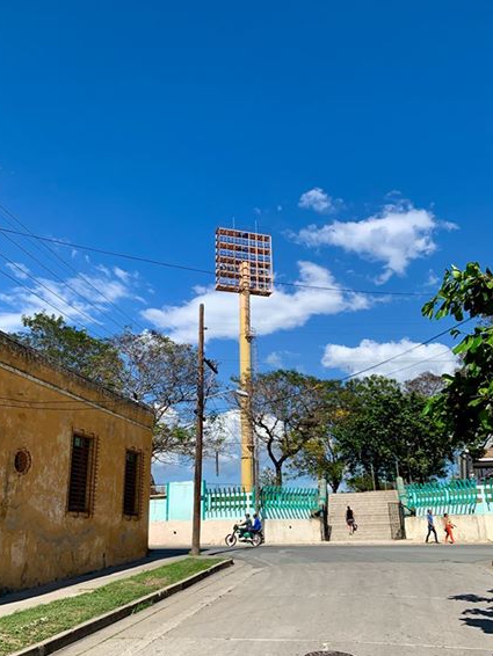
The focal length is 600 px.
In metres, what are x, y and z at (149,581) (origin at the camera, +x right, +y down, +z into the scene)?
(-2.04, 5.30, 12.43)

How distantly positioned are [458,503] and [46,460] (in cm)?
1967

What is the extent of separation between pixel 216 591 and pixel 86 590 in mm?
2553

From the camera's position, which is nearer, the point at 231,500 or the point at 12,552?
the point at 12,552

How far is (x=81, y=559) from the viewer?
1419 centimetres

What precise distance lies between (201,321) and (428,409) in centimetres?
1596

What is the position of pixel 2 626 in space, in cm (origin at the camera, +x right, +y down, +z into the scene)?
(-322, 395, 783)

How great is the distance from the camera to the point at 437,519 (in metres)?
26.8

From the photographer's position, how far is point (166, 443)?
36.3 m

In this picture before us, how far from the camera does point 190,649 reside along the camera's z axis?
7.02 meters

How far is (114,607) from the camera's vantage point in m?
9.33

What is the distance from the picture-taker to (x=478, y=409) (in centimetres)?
656

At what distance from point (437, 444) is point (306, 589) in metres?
32.6

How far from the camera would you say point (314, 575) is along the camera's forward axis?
45.4ft

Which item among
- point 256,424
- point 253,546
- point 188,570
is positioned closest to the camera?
point 188,570

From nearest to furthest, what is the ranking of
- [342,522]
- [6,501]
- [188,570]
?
[6,501]
[188,570]
[342,522]

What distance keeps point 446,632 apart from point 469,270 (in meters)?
4.62

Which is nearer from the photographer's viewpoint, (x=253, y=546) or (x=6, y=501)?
(x=6, y=501)

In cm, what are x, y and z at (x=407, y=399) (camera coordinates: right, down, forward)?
(1159, 515, 4318)

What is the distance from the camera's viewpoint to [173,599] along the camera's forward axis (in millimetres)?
11116

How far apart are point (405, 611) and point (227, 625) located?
2779 mm

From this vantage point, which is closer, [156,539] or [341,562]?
[341,562]

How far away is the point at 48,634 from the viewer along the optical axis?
7.50 m
